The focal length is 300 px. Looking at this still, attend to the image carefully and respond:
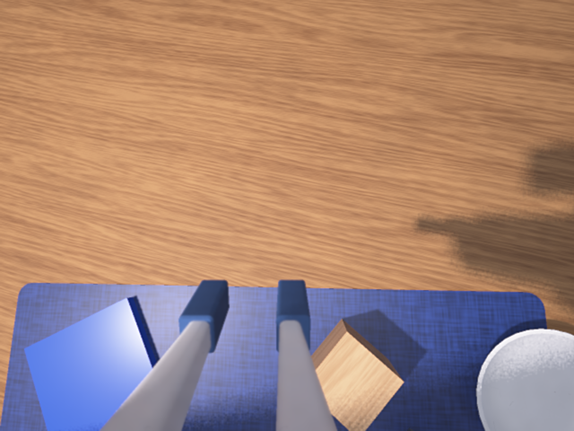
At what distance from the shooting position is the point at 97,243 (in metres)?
0.296

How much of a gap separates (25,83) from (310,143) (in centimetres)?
32.8

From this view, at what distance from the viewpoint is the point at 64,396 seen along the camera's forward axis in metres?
0.267

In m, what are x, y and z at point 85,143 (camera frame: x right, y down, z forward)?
(-0.212, -0.076, 0.314)

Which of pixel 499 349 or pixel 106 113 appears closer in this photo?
pixel 499 349

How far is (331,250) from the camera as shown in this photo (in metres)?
0.271

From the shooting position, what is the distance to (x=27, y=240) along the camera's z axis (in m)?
0.305

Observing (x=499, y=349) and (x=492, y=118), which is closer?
(x=499, y=349)

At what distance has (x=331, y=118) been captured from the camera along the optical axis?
28.9cm

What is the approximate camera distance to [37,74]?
334 millimetres

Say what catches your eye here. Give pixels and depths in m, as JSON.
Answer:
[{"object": "cube", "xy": [354, 377], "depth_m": 0.207}, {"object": "tile", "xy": [91, 367], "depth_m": 0.269}, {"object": "bowl", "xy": [528, 383], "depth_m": 0.235}]

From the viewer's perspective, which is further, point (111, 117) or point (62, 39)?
point (62, 39)

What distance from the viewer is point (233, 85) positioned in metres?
0.306

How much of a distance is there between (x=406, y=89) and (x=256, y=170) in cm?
16.4

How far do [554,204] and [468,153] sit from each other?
0.082 m

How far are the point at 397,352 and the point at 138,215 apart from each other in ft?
0.888

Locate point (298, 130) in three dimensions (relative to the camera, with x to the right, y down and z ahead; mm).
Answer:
(11, -83, 291)

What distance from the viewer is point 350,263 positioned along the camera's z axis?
268mm
